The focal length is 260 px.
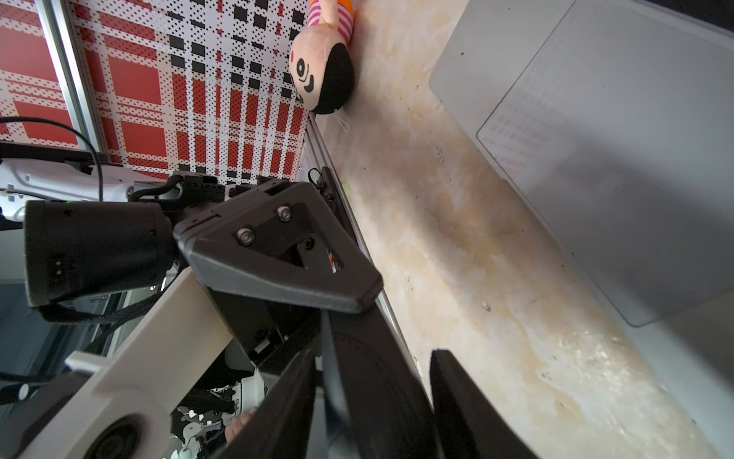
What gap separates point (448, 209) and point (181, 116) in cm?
61.7

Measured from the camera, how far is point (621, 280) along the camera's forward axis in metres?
0.119

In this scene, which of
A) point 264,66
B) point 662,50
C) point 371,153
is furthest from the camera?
point 264,66

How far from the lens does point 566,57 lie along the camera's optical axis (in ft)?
0.473

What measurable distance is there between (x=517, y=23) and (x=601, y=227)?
0.135 meters

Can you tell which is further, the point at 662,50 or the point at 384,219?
the point at 384,219

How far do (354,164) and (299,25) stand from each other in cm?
34.4

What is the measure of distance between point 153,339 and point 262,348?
0.051 meters

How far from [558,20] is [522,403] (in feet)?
0.705

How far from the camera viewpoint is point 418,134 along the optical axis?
26.4 centimetres

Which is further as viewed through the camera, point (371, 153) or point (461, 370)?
point (371, 153)

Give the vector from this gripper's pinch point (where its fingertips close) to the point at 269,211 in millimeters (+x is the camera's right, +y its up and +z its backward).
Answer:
(-48, 57, -27)

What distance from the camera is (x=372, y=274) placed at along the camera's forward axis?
96mm

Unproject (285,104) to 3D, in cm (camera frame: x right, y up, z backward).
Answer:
(-20.1, 27.0, -61.5)

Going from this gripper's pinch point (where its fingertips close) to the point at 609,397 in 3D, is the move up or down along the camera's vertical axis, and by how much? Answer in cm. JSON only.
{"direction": "down", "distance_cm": 2.8}

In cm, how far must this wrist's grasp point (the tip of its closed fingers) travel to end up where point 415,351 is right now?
17.7

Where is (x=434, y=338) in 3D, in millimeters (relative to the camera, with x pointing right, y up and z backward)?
(58, -94, -231)

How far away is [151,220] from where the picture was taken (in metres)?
0.168

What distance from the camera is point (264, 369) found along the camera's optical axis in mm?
144

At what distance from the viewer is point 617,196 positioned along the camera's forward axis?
122 mm

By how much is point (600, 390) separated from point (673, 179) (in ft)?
0.320

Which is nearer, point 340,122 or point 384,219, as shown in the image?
point 384,219

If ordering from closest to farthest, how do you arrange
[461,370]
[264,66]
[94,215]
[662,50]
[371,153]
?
[461,370] < [662,50] < [94,215] < [371,153] < [264,66]

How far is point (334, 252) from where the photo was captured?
10.6cm

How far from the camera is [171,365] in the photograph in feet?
0.390

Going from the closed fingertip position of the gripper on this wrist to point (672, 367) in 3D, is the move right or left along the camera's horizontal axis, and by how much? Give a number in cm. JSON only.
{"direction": "right", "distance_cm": 12.2}

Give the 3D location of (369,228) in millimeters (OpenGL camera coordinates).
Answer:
(0, -3, -345)
